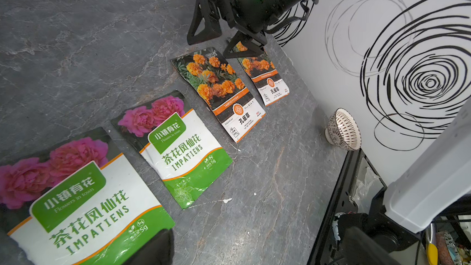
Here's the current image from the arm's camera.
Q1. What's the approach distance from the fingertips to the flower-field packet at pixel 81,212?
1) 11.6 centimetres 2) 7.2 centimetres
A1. 2

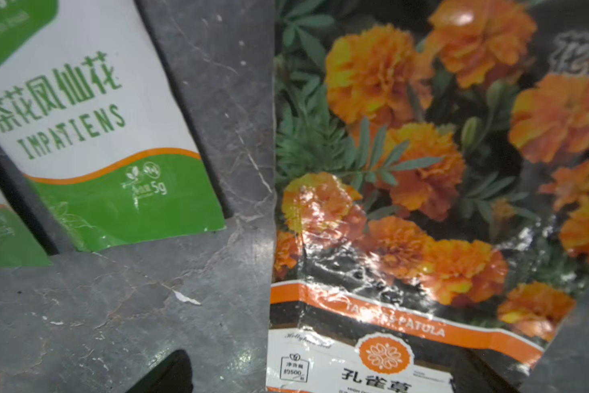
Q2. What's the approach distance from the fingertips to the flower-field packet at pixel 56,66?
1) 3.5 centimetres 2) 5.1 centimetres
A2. 2

